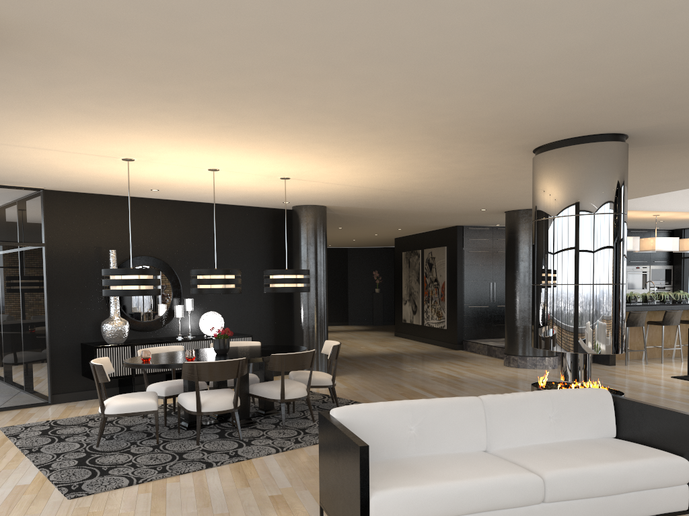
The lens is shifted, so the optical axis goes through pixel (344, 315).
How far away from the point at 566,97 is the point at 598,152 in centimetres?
120

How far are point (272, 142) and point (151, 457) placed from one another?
2.93 meters

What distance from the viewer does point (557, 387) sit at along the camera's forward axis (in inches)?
214

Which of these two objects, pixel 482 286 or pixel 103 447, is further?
pixel 482 286

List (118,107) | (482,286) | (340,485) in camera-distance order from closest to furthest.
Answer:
(340,485) < (118,107) < (482,286)

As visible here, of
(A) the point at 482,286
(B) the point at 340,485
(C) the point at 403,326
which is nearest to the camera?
(B) the point at 340,485

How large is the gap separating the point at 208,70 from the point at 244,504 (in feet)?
9.17

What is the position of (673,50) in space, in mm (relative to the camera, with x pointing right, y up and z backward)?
(1743, 1402, -3149)

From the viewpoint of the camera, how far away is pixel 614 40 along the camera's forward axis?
3009 mm

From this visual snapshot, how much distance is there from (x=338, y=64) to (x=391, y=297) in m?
17.7

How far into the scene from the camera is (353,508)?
2.94m

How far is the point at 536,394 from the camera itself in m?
3.83

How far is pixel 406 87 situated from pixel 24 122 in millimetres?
2844

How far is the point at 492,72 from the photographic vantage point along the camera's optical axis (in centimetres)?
346

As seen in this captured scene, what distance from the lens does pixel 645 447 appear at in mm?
3588

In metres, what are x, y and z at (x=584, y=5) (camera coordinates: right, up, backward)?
(1.06, 1.37, -2.62)

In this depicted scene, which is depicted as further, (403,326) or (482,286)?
(403,326)

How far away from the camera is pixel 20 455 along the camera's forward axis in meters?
5.33

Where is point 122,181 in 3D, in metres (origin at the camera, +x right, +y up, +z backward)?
(-2.61, 1.57, -6.98)

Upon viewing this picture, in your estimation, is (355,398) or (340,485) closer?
(340,485)

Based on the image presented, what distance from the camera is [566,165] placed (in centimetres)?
510

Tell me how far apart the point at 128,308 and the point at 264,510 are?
198 inches

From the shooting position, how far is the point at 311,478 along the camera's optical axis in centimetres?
464
